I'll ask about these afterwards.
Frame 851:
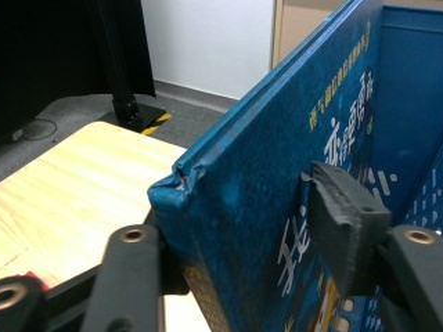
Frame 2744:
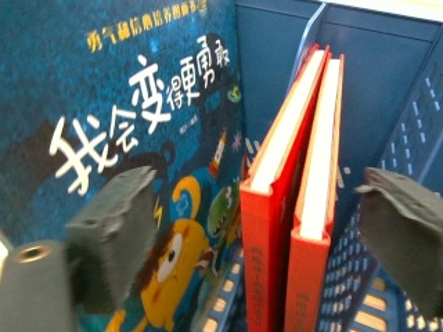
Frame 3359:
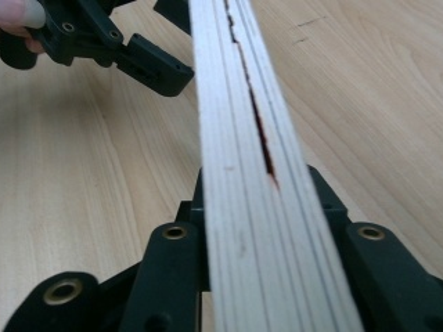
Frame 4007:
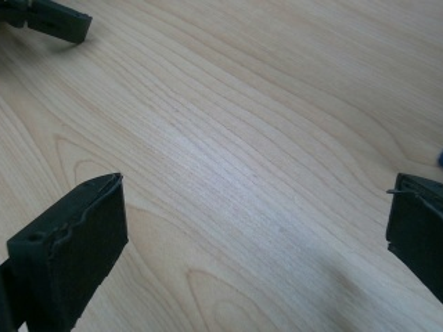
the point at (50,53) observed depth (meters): 0.245
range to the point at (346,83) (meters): 0.185
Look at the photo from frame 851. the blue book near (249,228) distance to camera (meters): 0.066
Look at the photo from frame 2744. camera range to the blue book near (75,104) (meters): 0.123
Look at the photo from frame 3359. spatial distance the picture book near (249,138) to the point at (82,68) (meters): 0.257
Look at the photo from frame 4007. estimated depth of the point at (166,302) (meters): 0.139
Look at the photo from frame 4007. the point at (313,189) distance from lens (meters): 0.155
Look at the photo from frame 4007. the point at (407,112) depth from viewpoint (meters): 0.168
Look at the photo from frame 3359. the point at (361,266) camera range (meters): 0.064
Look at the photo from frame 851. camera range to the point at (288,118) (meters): 0.074
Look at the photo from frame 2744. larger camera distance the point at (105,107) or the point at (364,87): point at (364,87)
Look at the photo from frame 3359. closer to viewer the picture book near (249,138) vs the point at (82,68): picture book near (249,138)
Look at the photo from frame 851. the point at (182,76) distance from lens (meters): 1.772
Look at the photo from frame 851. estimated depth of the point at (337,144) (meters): 0.133
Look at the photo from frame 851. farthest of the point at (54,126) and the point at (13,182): point at (54,126)
